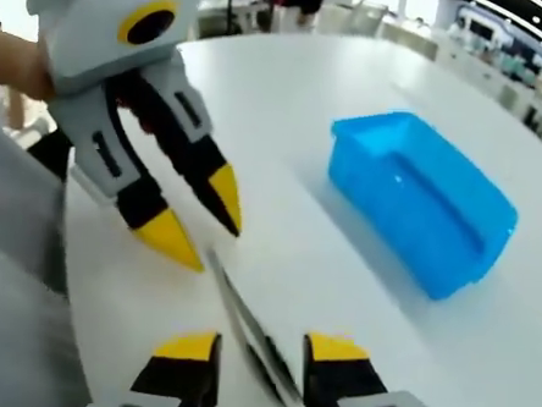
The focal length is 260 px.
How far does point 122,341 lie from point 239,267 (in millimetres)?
99

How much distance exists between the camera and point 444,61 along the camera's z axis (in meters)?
1.657

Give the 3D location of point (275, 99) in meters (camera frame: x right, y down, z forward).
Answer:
(0.007, -0.148, 0.349)

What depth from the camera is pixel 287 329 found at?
0.496 ft

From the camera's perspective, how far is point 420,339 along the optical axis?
0.145 metres

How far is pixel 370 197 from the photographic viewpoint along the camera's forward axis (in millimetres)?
198

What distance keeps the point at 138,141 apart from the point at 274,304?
0.240m

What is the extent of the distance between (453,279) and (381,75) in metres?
0.495

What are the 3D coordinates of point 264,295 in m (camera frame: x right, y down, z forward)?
(-0.004, 0.061, 0.166)

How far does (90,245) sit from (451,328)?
0.300m

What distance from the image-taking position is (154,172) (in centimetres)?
23.8

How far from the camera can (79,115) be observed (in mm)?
104

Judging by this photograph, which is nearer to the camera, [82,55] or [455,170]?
[82,55]

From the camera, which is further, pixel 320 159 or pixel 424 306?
pixel 320 159

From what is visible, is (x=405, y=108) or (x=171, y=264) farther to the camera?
(x=405, y=108)

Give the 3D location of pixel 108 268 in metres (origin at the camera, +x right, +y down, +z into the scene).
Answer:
(-0.125, 0.050, 0.166)

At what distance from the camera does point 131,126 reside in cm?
29.5

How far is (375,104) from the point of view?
371mm

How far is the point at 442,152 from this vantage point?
221mm

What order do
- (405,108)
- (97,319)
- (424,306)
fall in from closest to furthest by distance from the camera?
1. (97,319)
2. (424,306)
3. (405,108)

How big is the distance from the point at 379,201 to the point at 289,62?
0.403 metres

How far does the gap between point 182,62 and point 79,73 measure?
0.242ft

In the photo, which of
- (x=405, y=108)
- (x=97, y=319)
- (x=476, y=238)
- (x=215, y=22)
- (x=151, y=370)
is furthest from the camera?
(x=215, y=22)
